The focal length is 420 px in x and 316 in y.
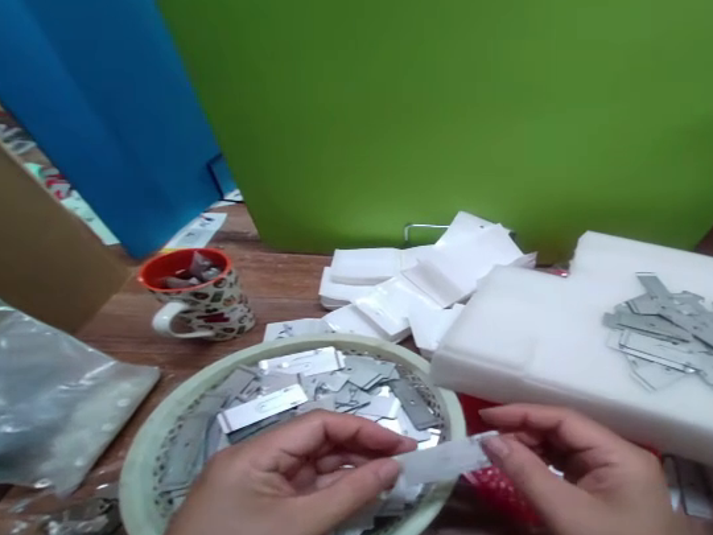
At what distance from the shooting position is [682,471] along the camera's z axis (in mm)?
306

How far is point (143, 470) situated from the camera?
0.310 meters

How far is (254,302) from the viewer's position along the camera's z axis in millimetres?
572

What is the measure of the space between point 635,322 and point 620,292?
5.2cm

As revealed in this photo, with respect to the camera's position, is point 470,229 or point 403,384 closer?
point 403,384

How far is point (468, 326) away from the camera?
0.314m

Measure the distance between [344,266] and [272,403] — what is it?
256mm

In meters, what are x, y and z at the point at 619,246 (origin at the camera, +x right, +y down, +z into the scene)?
(0.289, -0.034, 0.416)

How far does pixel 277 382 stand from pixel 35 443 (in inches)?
8.23

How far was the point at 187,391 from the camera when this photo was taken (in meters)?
0.355

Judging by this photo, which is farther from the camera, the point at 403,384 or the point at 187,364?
the point at 187,364

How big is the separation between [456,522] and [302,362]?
22.4 centimetres

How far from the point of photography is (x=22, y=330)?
1.433ft

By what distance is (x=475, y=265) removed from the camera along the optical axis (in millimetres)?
490

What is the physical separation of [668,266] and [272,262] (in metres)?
0.504

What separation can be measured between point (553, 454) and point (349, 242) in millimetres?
447

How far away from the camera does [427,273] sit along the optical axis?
49.2 cm

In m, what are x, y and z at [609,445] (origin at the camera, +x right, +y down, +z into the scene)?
(0.120, 0.114, 0.169)

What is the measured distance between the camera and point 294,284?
1.934 ft

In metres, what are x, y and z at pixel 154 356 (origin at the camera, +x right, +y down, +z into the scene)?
(-0.218, 0.133, 0.514)
